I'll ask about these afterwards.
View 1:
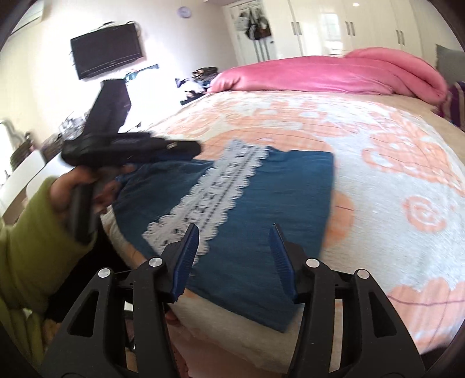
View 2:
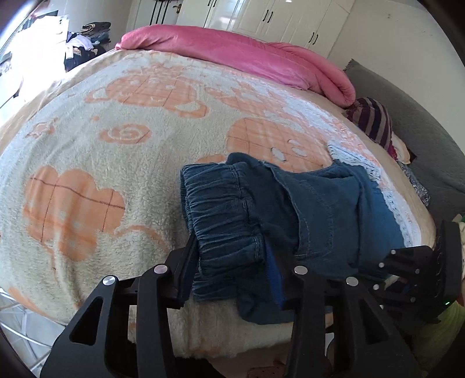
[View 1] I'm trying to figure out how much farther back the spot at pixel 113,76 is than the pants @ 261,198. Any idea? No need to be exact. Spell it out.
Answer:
one thousand thirty-eight millimetres
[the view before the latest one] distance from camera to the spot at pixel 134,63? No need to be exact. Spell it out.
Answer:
one thousand four hundred two millimetres
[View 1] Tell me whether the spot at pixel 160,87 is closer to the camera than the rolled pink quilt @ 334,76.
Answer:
no
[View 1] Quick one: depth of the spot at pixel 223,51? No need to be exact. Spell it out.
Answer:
two thousand five hundred ninety-one millimetres
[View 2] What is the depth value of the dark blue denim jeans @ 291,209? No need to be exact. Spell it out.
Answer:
one hundred fifty-two millimetres
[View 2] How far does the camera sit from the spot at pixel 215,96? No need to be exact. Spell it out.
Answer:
three hundred fifty-eight millimetres
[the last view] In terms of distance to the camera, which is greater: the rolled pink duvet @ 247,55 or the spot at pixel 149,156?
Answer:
the rolled pink duvet @ 247,55
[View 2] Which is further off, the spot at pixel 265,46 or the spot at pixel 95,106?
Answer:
the spot at pixel 265,46
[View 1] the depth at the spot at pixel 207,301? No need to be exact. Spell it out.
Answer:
one hundred thirty-nine millimetres
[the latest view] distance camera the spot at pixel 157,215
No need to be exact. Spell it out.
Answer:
one hundred forty-four millimetres
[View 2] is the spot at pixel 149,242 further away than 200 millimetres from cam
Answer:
no
